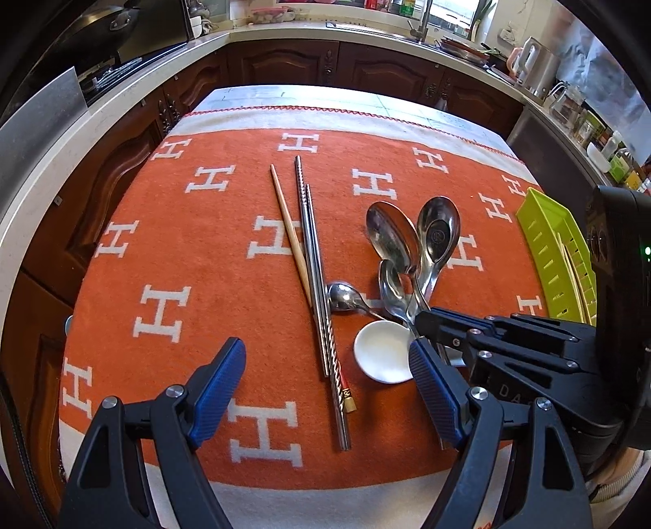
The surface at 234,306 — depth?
About 17.1 cm from the camera.

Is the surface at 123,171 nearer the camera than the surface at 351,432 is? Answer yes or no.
no

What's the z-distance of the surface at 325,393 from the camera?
14.9 cm or so.

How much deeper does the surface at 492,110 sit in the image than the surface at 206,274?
It's 46.2 cm deeper.

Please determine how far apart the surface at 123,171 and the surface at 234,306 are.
About 34.0 cm, straight-line.

